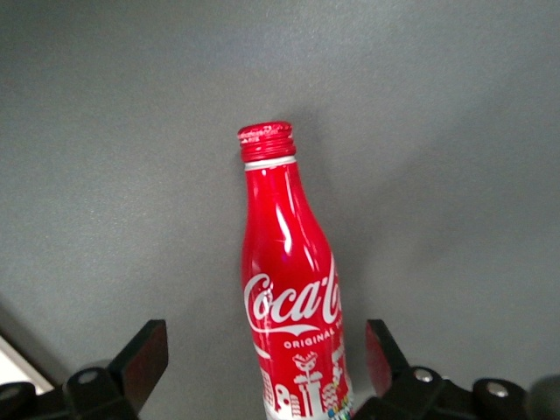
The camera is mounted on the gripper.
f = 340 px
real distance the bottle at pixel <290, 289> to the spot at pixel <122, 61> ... 15.6 cm.
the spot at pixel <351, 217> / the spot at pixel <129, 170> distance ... 13.5 cm.
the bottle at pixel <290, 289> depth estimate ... 15.3 cm.
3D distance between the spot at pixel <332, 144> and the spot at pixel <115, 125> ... 12.7 cm.
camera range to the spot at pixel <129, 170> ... 19.8 cm.
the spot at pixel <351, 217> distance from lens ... 20.4 cm.
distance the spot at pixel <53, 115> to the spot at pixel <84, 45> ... 4.4 cm.
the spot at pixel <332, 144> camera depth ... 19.7 cm.
